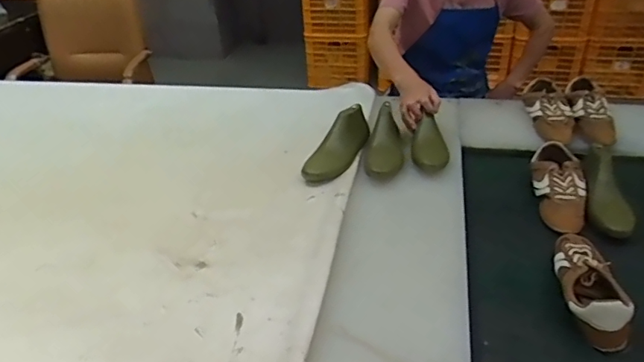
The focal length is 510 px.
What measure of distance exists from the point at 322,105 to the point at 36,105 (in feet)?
2.82

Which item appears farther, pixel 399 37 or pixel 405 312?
pixel 399 37

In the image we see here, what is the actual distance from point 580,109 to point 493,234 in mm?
587

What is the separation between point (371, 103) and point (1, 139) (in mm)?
1059

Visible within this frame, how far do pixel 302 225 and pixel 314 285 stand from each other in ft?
0.60

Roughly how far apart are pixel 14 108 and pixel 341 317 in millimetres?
1266

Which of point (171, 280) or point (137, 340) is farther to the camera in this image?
point (171, 280)

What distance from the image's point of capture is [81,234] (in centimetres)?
103.7

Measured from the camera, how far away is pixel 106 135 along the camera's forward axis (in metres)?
1.52

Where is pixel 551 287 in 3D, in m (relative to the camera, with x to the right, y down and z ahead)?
(0.407, 0.190, 0.894)

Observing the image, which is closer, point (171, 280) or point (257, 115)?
point (171, 280)

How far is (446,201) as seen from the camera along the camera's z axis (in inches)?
40.85

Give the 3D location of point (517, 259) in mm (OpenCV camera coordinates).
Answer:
(366, 147, 946)

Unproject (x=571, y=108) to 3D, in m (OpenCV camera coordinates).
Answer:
(0.677, -0.197, 1.369)

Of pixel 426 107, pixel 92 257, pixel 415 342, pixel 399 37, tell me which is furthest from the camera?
pixel 399 37

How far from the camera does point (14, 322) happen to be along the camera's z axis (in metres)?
0.88

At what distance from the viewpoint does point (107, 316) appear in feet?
2.80

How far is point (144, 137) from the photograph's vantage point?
4.961 feet

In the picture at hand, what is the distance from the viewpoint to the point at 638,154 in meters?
1.26

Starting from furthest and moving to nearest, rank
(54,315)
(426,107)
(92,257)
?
(426,107) → (92,257) → (54,315)

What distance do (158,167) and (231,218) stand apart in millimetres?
542

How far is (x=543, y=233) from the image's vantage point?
1.03m

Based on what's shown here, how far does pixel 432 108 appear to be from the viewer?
1.23m
